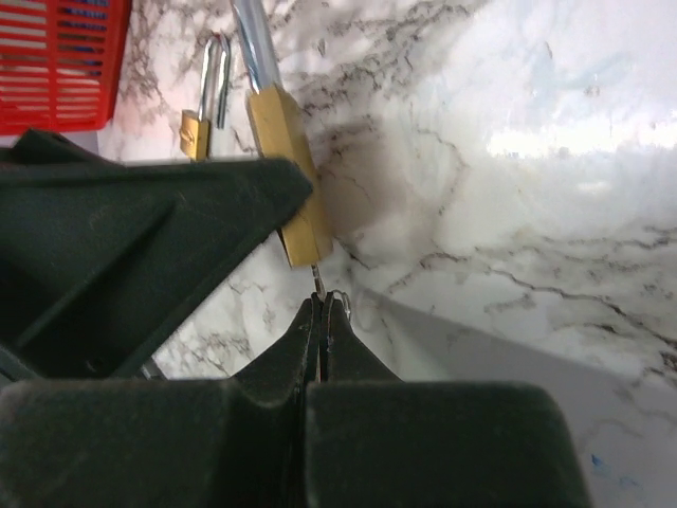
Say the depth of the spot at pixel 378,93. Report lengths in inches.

Looks like 5.8 in.

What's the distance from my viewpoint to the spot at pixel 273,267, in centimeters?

Estimated at 22.4 cm.

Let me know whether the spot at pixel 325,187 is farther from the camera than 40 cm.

No

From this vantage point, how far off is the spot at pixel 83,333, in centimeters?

Approximately 10.4 cm.

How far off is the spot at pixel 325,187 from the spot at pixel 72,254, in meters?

Roughly 0.101 m.

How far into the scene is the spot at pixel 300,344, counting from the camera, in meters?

The depth is 0.102 m.

